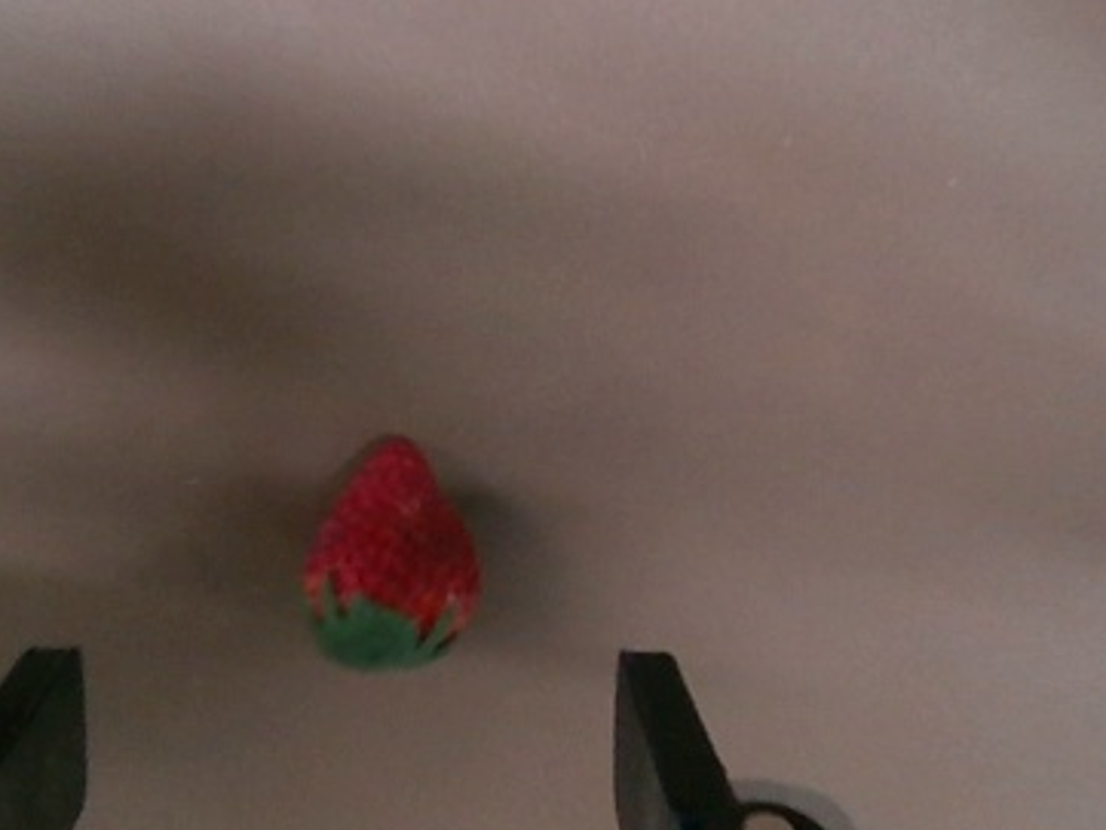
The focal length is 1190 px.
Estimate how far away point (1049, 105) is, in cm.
23.5
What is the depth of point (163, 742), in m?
0.22
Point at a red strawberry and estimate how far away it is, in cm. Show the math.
Position in the image: (390, 568)
Edge pixels: (354, 468), (419, 663)
Apparent span = √((419 − 354)² + (663 − 468)²) = 206 px
True span ≈ 3.5 cm
Depth = focal length × true span / apparent span = 1190 × 3.5 / 206 = 20.2 cm
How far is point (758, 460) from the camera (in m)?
0.24
